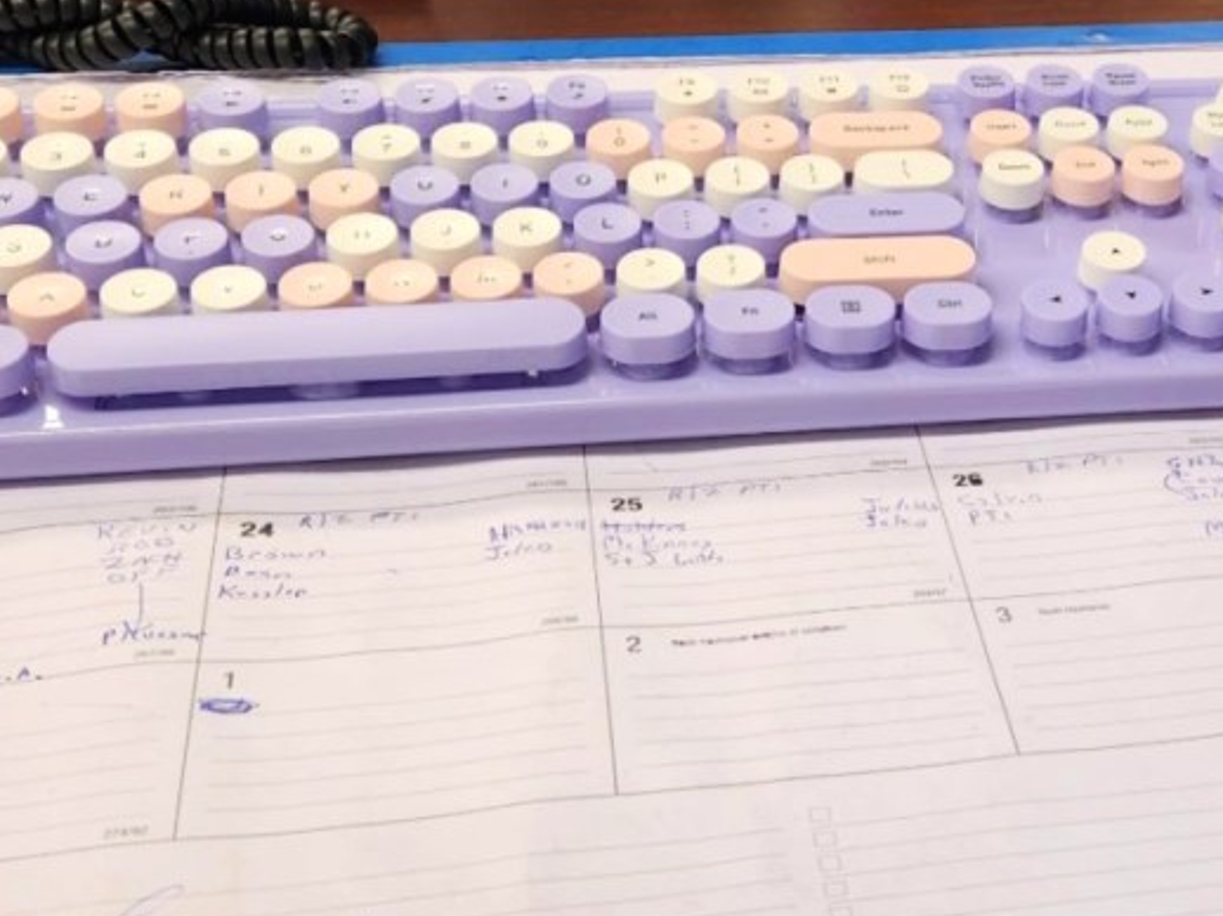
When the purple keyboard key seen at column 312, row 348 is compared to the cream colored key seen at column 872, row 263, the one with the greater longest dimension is the purple keyboard key.
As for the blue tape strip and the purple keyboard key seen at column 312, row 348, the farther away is the blue tape strip.
